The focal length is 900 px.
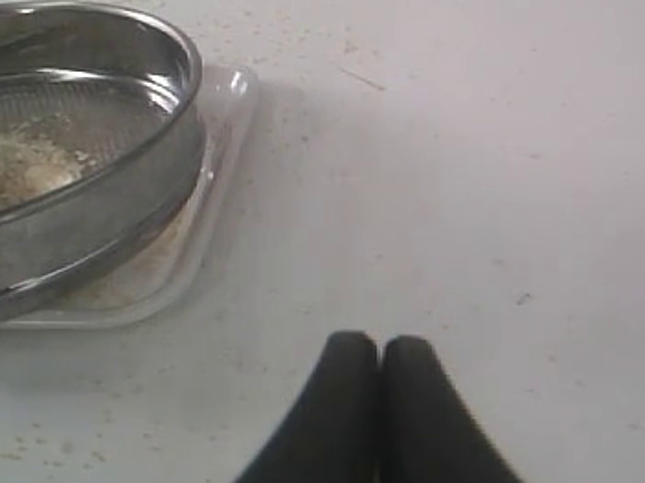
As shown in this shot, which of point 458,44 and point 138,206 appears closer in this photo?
point 138,206

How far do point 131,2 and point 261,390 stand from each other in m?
0.35

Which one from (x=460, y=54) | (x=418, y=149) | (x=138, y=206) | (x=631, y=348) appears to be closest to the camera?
(x=631, y=348)

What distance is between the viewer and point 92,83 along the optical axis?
0.49 m

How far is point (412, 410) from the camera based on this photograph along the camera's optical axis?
0.315ft

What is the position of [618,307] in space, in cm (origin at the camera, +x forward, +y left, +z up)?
(34.8, -11.4, -2.6)

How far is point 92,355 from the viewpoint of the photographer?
14.09 inches

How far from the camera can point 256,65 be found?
1.692 ft

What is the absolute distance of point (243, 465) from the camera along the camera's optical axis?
0.31 meters

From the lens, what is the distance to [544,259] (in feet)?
1.22

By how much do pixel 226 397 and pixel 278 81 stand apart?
218 mm

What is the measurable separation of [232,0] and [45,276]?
28.8 centimetres

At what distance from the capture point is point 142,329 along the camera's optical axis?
1.198ft

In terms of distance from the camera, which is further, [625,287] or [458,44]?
[458,44]

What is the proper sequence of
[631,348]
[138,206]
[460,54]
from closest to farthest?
[631,348] < [138,206] < [460,54]

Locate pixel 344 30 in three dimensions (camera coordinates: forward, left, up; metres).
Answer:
(0.538, -0.013, 0.128)

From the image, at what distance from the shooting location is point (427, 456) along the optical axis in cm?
8.8

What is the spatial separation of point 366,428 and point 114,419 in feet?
0.84

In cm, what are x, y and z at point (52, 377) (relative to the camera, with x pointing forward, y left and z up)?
(35.2, 10.0, -5.0)

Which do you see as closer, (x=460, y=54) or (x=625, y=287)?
(x=625, y=287)

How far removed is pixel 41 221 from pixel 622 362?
0.22 m

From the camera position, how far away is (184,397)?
33.8 cm

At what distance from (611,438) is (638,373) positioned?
30 millimetres
